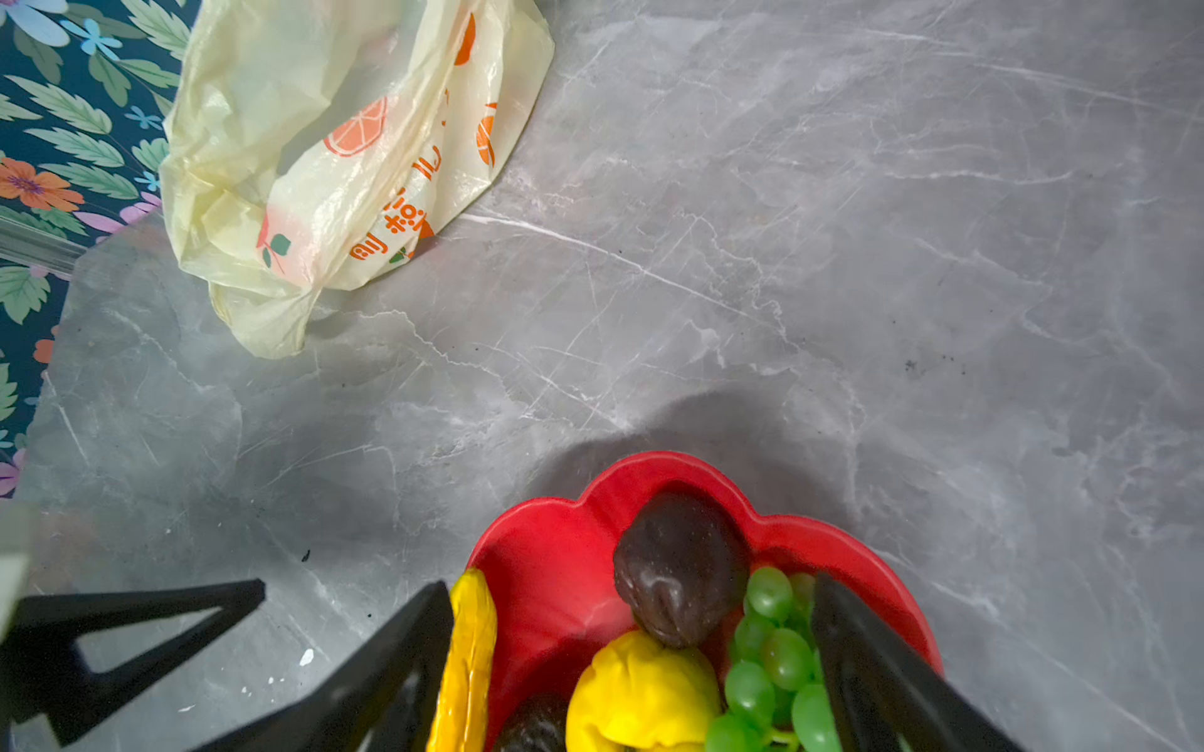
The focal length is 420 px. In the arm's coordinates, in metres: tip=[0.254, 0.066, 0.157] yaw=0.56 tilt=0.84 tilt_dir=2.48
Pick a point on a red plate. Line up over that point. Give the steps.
Red plate: at (545, 549)
Spot straight below the gripper: (698, 565)
Gap right in the image ≈ -0.089 m
Gap up in the image ≈ 0.001 m
Image right, in the arm's axes = (cos(yaw), sin(yaw)) = (cos(0.56), sin(0.56)) = (0.847, 0.531)
Image up, in the arm's axes = (-sin(yaw), cos(yaw)) = (-0.531, 0.847)
Move = gap right × image right + gap up × image up = -0.089 × (0.847, 0.531) + 0.001 × (-0.531, 0.847) = (-0.076, -0.046) m
New position = tip + move = (0.254, 0.066) + (-0.076, -0.046) = (0.178, 0.020) m
Distance to move = √((-0.076)² + (-0.046)²) = 0.089 m
Lined up before moving (within 0.02 m)? 0.089 ≥ 0.02, so no
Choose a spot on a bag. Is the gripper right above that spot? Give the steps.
Bag: at (303, 192)
Spot straight below the gripper: (698, 565)
Gap right in the image ≈ -0.237 m
Gap up in the image ≈ 0.200 m
Image right, in the arm's axes = (cos(yaw), sin(yaw)) = (cos(0.56), sin(0.56)) = (0.847, 0.531)
Image up, in the arm's axes = (-sin(yaw), cos(yaw)) = (-0.531, 0.847)
Move = gap right × image right + gap up × image up = -0.237 × (0.847, 0.531) + 0.200 × (-0.531, 0.847) = (-0.307, 0.044) m
New position = tip + move = (0.254, 0.066) + (-0.307, 0.044) = (-0.053, 0.110) m
Distance to move = √((-0.307)² + 0.044²) = 0.310 m
Lined up (within 0.02 m)? 0.310 ≥ 0.02, so no
